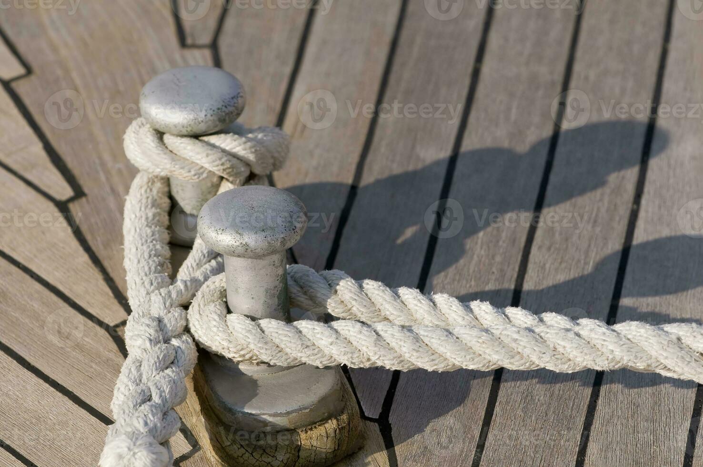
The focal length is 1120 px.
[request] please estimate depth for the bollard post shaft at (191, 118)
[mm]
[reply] 706 millimetres.
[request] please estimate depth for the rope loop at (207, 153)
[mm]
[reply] 714 millimetres.
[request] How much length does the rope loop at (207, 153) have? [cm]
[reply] 10.6 centimetres.
